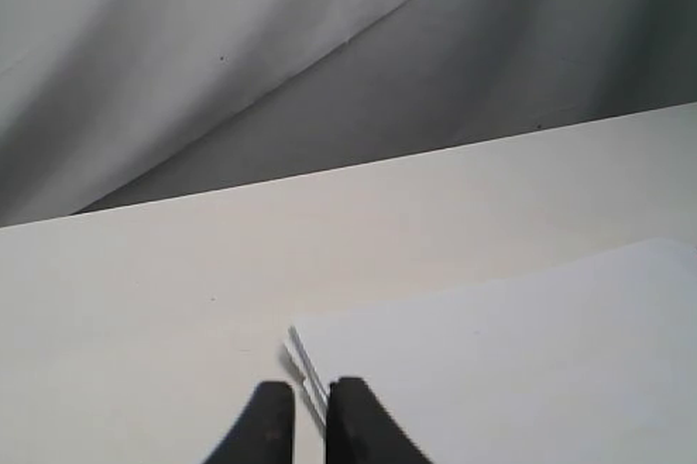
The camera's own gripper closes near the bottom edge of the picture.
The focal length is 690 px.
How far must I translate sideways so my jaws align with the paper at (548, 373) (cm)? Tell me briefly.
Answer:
From here, 14.5 cm right.
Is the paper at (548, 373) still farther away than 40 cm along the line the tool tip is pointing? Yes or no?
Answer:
no
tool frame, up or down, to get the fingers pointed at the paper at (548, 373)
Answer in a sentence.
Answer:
Move down.
